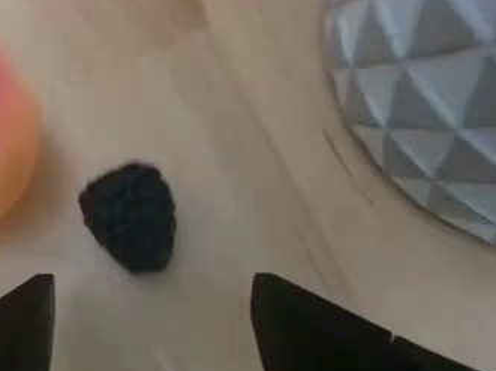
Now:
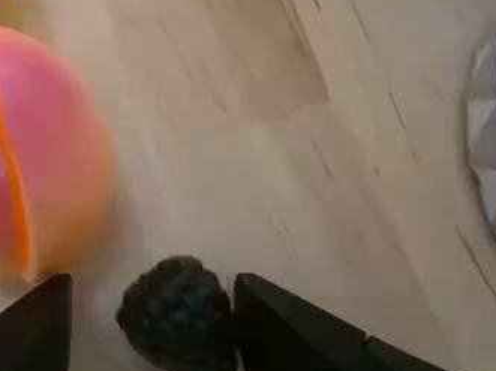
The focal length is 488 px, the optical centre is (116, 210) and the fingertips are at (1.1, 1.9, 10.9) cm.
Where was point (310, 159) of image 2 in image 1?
[196, 78]
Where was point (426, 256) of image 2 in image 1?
[295, 150]
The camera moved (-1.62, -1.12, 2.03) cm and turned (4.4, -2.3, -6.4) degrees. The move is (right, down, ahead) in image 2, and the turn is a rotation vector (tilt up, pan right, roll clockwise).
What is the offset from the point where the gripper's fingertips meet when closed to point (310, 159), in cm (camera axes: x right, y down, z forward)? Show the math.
In image 1: (196, 78)
Lens distortion: small
With the camera's turn undone = (196, 78) rotated by (-4.4, 2.3, 6.4) degrees = (227, 127)
Shift in x = 227 - 310 = -83 px
Pixels from centre = 227 - 116 = 111 px
Depth = (focal length * move right - pixels from centre * move ahead) / shift = (488 * (-1.62) - 111 * 2.03) / (-83) = (-790.56 - 225.33) / (-83) = -1015.89 / (-83) = 12.2 cm
Right of the camera = (x - centre x) * depth / focal length = (310 - 116) * 12.2 / 488 = 4.8 cm
Down from the camera = (y - centre y) * depth / focal length = (159 - 210) * 12.2 / 488 = -1.3 cm
From the fingertips = (right, down, depth) - fingertips = (4.8, -1.3, 12.2) - (1.1, 1.9, 10.9) = (3.7, -3.2, 1.3) cm
Is that point where the fingertips would close? no
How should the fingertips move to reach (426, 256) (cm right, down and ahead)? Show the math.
In image 1: (295, 150)
Lens distortion: small
With the camera's turn undone = (295, 150) rotated by (-4.4, 2.3, 6.4) degrees = (320, 209)
Shift in x = 320 - 426 = -106 px
Pixels from centre = 320 - 116 = 204 px
Depth = (focal length * move right - pixels from centre * move ahead) / shift = (488 * (-1.62) - 204 * 2.03) / (-106) = (-790.56 - 414.12) / (-106) = -1204.68 / (-106) = 11.4 cm
Right of the camera = (x - centre x) * depth / focal length = (426 - 116) * 11.4 / 488 = 7.2 cm
Down from the camera = (y - centre y) * depth / focal length = (256 - 210) * 11.4 / 488 = 1.1 cm
From the fingertips = (right, down, depth) - fingertips = (7.2, 1.1, 11.4) - (1.1, 1.9, 10.9) = (6.1, -0.8, 0.5) cm
Is that point where the fingertips would close? no
